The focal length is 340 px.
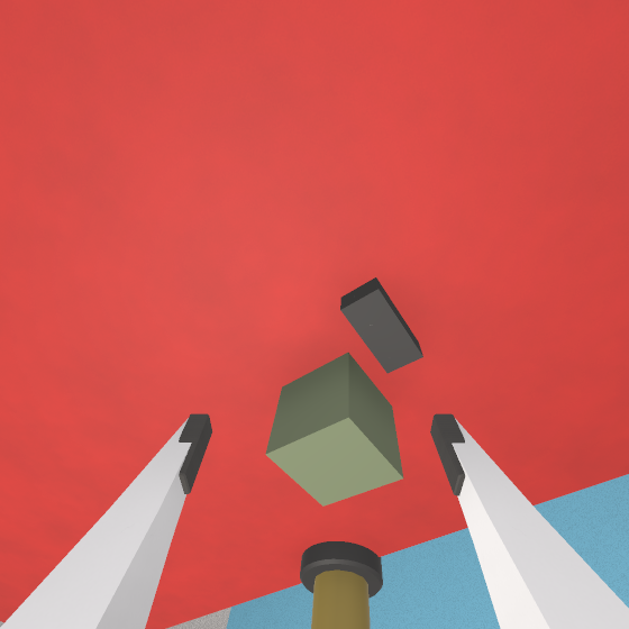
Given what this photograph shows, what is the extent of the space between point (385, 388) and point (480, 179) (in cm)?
14.9

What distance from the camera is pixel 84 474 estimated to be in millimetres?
337

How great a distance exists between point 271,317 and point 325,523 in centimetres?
24.5

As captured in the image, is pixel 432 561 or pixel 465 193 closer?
pixel 465 193

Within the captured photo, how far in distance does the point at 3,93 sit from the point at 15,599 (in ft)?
2.338

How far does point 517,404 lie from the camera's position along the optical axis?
9.71 inches

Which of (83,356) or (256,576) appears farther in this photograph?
(256,576)

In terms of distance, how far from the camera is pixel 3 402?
0.293 meters

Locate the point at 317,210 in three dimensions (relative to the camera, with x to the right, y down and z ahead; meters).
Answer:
(0.002, -0.059, 0.190)

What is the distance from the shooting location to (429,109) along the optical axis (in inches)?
6.38

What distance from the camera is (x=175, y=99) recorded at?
0.169 m

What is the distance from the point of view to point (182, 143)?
0.586 feet

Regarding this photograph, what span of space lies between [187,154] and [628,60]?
0.210m

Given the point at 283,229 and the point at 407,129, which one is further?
the point at 283,229

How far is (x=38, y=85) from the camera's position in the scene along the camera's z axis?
0.561ft

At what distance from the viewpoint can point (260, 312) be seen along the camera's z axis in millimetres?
226

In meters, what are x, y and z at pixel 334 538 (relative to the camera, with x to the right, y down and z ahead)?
(0.021, 0.237, 0.356)
